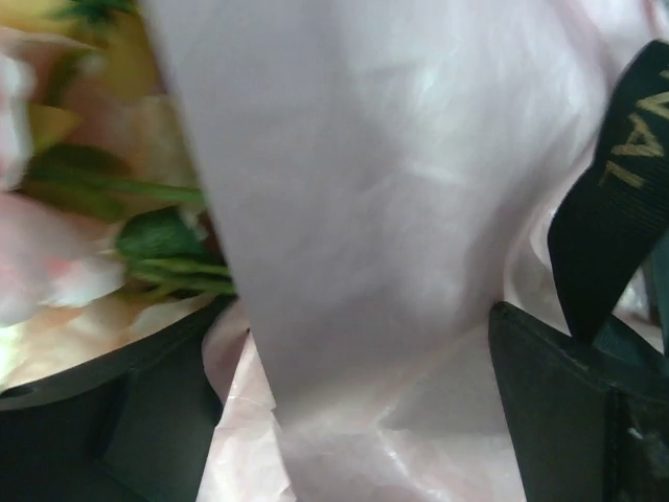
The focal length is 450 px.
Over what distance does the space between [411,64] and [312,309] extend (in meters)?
0.07

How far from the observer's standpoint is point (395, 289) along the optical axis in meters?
0.12

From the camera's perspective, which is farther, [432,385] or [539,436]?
[432,385]

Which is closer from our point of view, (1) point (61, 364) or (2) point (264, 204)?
(2) point (264, 204)

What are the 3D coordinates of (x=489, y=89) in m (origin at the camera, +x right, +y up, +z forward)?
(0.040, 0.041, 0.113)

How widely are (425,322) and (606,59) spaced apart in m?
0.09

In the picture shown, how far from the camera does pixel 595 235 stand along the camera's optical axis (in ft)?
0.36

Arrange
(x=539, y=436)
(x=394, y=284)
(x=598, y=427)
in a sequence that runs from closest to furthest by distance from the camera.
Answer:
(x=598, y=427) < (x=539, y=436) < (x=394, y=284)

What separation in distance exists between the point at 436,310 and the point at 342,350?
0.097 ft

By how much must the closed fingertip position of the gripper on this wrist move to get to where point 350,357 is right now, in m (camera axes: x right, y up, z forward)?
(-0.004, -0.011, -0.017)

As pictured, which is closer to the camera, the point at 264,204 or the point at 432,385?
the point at 264,204

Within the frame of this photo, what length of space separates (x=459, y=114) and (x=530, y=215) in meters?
0.04

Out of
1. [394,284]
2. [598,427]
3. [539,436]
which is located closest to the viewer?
[598,427]

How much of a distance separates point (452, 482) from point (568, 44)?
0.442 feet

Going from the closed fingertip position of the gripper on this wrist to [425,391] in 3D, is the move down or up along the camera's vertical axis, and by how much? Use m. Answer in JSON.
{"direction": "down", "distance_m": 0.025}

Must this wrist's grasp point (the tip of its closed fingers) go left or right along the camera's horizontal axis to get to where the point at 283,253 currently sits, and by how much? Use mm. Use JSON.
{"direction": "left", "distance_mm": 21}

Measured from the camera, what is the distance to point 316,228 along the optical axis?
0.12 m

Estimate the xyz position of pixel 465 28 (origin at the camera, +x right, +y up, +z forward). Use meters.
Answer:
(0.032, 0.055, 0.109)

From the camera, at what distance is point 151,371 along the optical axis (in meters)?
0.09

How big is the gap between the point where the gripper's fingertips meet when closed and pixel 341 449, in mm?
44

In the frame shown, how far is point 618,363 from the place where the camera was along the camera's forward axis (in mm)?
88

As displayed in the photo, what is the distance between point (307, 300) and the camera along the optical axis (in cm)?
12.2

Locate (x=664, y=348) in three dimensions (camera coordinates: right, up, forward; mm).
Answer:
(93, -28, 120)

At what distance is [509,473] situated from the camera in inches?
5.63

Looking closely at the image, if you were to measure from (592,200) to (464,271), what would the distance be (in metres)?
0.04

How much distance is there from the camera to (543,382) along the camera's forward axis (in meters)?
0.10

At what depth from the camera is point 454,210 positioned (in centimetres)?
12.1
